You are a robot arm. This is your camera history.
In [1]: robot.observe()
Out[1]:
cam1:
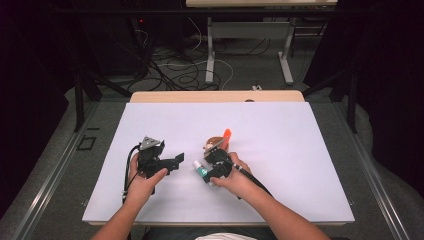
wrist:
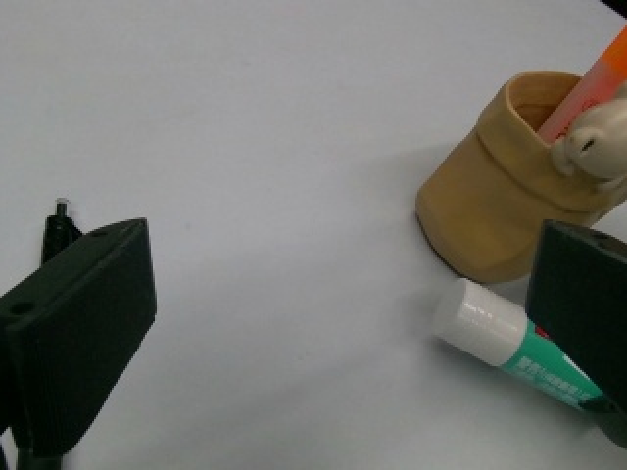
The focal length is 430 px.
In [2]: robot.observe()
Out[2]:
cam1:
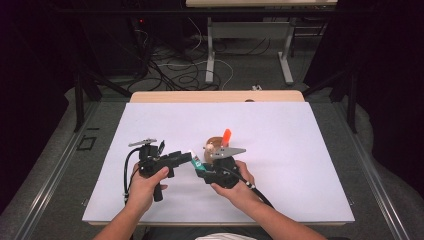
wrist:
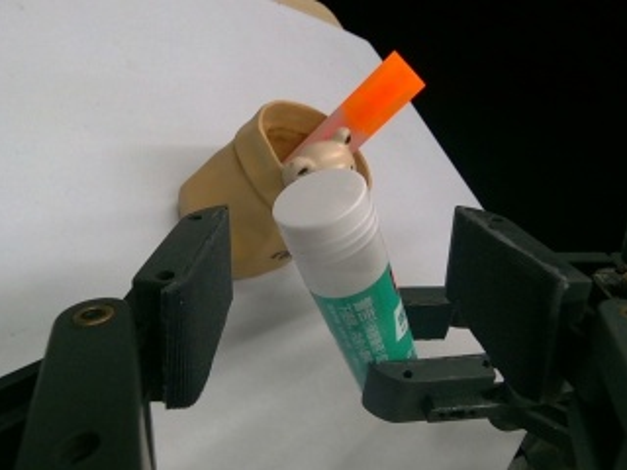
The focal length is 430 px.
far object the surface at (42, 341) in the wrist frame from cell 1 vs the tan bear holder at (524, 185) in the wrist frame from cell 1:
the tan bear holder at (524, 185) in the wrist frame from cell 1
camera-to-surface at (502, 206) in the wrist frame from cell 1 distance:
7 inches
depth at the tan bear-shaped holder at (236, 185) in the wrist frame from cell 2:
8 inches
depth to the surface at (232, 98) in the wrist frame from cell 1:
10 inches
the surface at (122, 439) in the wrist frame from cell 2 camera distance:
2 inches
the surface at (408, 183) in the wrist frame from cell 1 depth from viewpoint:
10 inches
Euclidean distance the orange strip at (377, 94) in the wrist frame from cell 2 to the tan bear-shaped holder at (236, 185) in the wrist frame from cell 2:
3 inches
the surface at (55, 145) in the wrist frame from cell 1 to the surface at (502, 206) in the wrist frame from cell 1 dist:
8 inches
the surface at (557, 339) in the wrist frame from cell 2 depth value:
3 inches
